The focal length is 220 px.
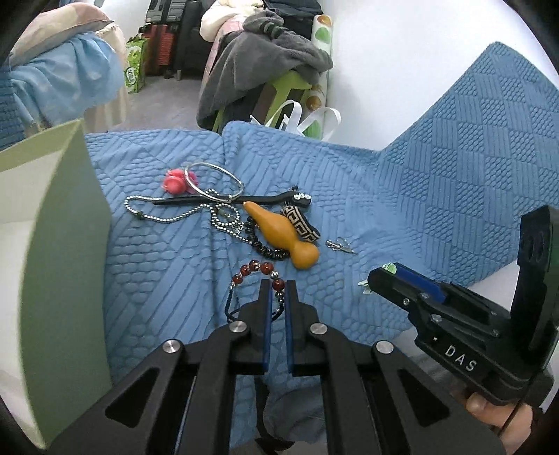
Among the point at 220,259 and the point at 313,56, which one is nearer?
the point at 220,259

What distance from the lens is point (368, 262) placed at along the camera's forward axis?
0.258 metres

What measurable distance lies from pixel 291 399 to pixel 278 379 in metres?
0.025

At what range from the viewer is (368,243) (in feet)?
0.914

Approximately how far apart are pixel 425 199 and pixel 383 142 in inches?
11.10

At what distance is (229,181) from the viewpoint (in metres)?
0.231

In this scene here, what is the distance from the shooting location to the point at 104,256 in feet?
0.463

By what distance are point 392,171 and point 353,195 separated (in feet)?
0.510

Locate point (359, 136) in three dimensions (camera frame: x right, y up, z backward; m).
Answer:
(0.274, 0.316, -0.629)

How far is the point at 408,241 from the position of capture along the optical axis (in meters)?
0.333

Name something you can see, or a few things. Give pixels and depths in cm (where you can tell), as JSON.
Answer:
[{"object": "red-bead bracelet", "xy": [256, 276]}, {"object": "blue quilted cover", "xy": [401, 195], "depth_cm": 37.5}]

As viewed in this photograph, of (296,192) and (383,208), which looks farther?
(383,208)

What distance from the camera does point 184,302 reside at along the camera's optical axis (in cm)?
15.5

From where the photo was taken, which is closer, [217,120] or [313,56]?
[313,56]

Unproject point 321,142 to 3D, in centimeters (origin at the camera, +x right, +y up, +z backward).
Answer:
(8.3, 16.4, -37.0)

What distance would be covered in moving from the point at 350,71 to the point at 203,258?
838mm

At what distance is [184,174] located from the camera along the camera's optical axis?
0.187 metres

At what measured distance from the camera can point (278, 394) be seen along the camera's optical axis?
143 millimetres
